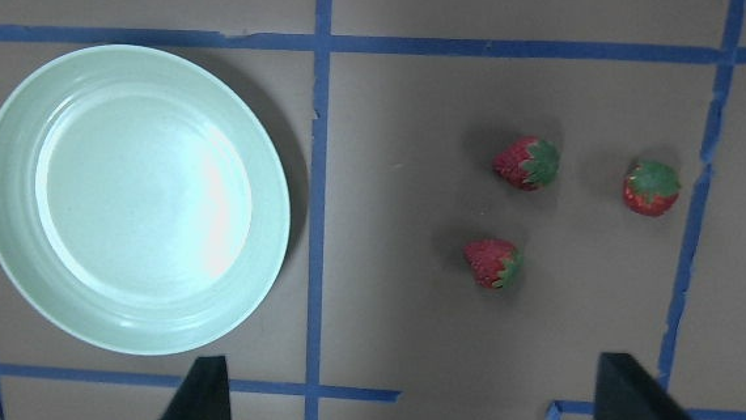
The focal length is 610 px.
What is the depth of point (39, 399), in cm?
45.1
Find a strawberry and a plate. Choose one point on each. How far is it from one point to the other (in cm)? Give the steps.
Strawberry: pixel (494, 258), depth ~ 37.0 cm
Plate: pixel (136, 198), depth ~ 39.5 cm
Gap in the image plane ~ 22.8 cm
Depth gap = 39.5 - 37.0 = 2.5 cm
Distance = sqrt(gap in the image plane**2 + depth gap**2) = sqrt(22.8**2 + 2.5**2) = 22.9 cm
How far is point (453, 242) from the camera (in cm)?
39.6
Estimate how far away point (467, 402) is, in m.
0.426
